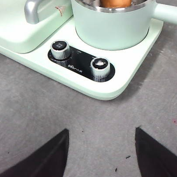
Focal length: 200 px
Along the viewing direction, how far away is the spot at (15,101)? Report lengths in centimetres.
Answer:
38.4
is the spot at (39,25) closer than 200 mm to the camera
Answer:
No.
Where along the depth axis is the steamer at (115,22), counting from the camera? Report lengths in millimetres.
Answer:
324
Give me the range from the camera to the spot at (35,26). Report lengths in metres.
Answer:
0.371
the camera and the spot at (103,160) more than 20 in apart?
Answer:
No.
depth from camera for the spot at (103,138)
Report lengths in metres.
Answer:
0.329
